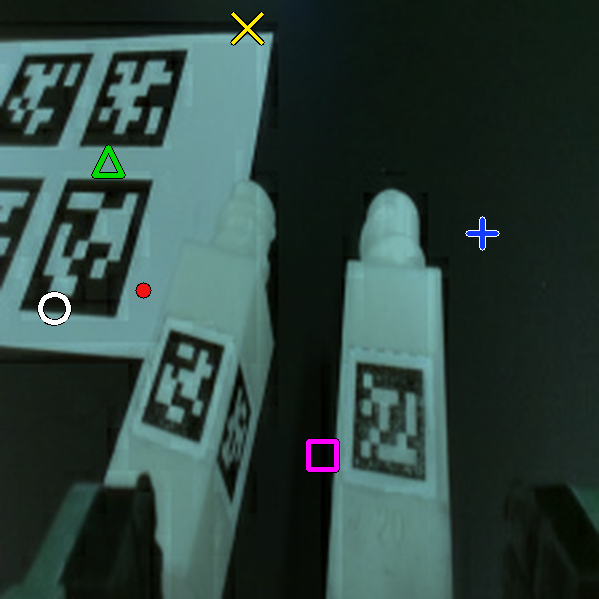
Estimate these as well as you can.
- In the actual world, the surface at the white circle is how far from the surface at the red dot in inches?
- 1.5 inches
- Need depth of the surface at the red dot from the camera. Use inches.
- 7.3 inches
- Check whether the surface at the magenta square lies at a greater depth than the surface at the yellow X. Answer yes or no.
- no
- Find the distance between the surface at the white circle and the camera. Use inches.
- 7.3 inches
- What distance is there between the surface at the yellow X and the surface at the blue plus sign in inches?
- 5.9 inches
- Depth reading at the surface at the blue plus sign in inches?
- 7.0 inches
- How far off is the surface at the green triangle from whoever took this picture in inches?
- 8.6 inches
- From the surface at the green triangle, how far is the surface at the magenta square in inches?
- 5.8 inches
